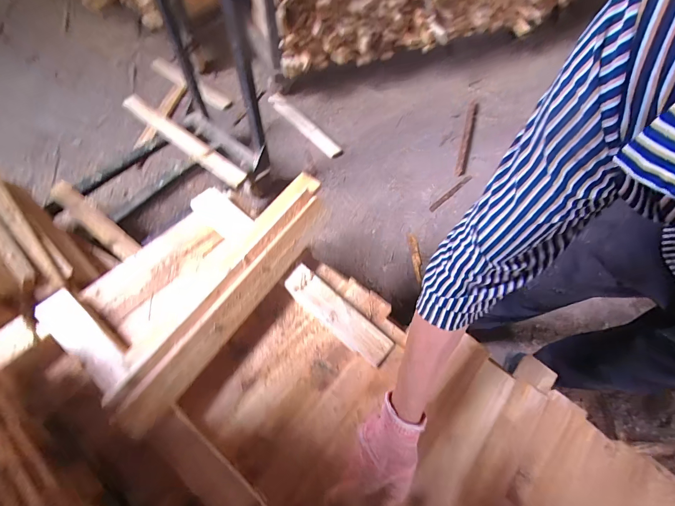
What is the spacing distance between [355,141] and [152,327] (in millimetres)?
1136

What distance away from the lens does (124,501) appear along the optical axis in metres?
0.48

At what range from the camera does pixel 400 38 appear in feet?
4.66

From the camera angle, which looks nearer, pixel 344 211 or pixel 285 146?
pixel 344 211

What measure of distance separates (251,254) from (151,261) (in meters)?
0.24

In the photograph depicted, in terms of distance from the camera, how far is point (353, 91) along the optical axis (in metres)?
1.63

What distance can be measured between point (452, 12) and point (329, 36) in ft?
1.83

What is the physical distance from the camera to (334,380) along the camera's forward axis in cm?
57.5

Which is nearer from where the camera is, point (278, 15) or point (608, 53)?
point (608, 53)

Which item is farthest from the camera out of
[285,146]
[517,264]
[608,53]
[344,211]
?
[285,146]

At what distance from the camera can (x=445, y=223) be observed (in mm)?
1267

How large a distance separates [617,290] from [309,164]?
109.6 centimetres

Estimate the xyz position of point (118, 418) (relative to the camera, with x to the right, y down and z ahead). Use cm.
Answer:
(-30.7, 23.2, 45.7)

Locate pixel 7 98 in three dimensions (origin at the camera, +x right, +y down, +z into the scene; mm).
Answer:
(-1471, -689, 1454)

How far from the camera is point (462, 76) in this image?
1660 millimetres

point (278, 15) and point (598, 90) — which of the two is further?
point (278, 15)

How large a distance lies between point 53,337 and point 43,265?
268mm

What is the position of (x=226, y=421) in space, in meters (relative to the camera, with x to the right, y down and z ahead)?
(-0.183, 0.279, 0.540)

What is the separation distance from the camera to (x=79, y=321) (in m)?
0.56

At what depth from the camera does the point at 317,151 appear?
141.3 centimetres

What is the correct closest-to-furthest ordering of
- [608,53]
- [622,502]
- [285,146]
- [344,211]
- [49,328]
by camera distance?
1. [608,53]
2. [622,502]
3. [49,328]
4. [344,211]
5. [285,146]

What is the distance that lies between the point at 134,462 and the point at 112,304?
0.28 meters

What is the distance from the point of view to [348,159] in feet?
4.56
